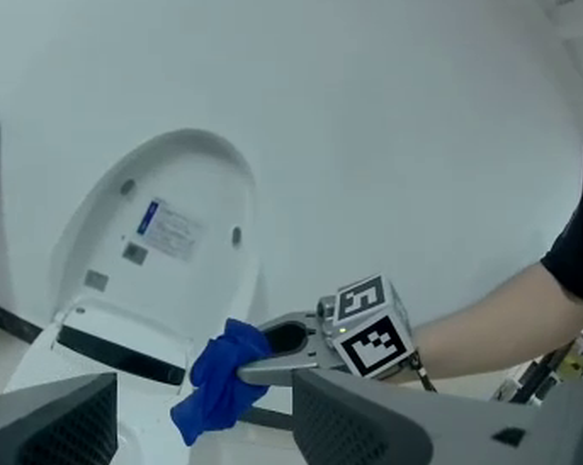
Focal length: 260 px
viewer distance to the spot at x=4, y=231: 50.7 cm
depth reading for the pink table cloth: no pink table cloth in this image
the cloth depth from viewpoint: 27.0 cm
